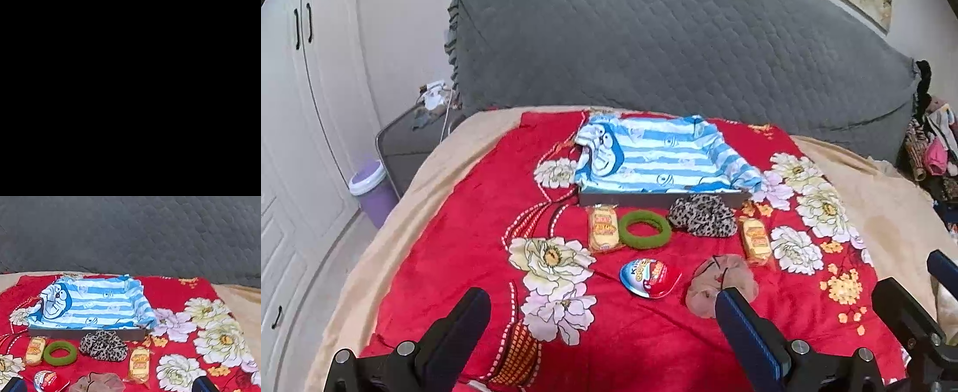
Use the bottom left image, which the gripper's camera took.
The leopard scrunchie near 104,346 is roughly 6.6 cm across.
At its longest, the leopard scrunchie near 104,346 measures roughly 10.5 cm.
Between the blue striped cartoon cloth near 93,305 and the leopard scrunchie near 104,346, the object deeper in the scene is the blue striped cartoon cloth.
